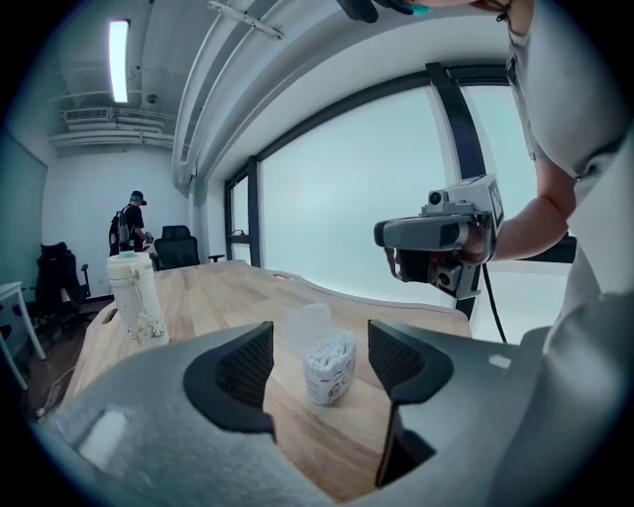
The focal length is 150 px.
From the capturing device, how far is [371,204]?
0.765 meters

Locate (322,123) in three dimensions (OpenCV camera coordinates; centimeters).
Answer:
(2.1, -90.4, 89.0)

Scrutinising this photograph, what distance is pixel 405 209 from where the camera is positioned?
2.160 ft

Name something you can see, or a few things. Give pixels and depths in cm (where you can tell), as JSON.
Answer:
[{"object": "white bottle", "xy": [134, 297]}, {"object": "container", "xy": [329, 368], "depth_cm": 12.3}, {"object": "lid", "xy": [305, 322]}]

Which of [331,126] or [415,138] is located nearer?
[415,138]

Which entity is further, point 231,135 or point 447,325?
point 231,135

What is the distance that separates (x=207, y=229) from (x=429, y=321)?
248.5 cm

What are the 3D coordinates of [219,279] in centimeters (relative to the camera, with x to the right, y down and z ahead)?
(-47.5, 14.8, 62.5)

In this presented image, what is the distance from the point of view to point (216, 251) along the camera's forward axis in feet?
6.389

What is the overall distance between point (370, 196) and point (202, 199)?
2.586 metres

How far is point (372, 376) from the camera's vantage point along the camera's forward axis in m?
0.170

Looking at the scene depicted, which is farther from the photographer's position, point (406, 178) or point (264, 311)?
point (406, 178)

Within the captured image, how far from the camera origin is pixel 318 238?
1024 mm

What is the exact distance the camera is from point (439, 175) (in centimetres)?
53.4

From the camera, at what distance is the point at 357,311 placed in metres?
0.363

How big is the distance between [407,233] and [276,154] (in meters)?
1.497

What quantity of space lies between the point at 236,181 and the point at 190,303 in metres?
1.841

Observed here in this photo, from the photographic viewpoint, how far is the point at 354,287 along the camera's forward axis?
0.884 meters
